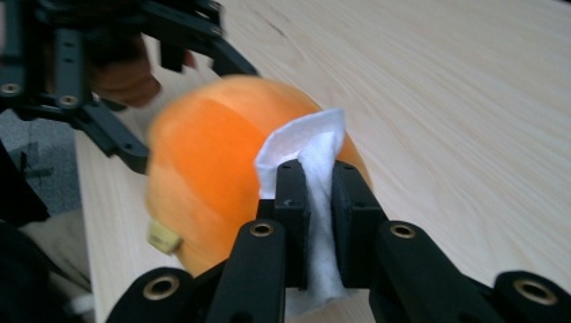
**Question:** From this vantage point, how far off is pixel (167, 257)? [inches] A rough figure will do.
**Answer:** Maybe 8 in.

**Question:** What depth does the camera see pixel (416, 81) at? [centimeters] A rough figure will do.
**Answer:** It's about 30 cm away.

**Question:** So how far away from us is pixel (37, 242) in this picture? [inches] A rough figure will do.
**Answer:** Close to 12 in.

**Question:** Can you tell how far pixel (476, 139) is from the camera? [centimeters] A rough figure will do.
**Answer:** Maybe 25 cm.

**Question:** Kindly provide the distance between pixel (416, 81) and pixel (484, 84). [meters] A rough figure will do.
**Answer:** Roughly 0.06 m.

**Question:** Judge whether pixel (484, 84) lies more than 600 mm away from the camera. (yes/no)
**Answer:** No

